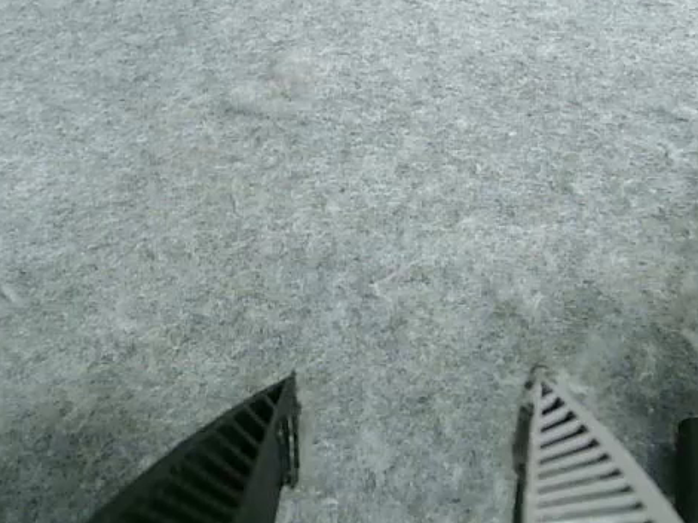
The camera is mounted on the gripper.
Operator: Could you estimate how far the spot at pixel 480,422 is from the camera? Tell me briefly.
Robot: In camera coordinates, the spot at pixel 480,422 has a depth of 20.4 centimeters.
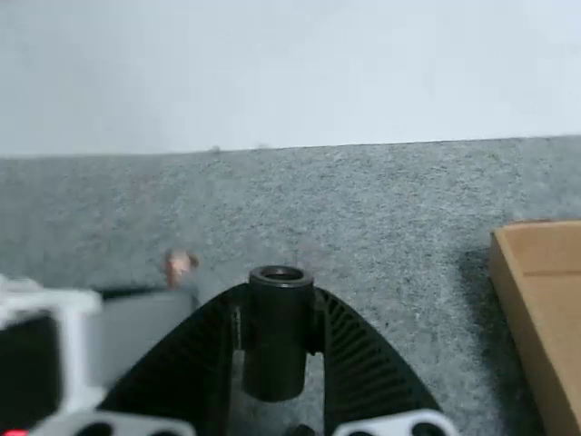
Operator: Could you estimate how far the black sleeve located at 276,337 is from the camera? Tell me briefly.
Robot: In camera coordinates, the black sleeve located at 276,337 has a depth of 11.7 centimeters.
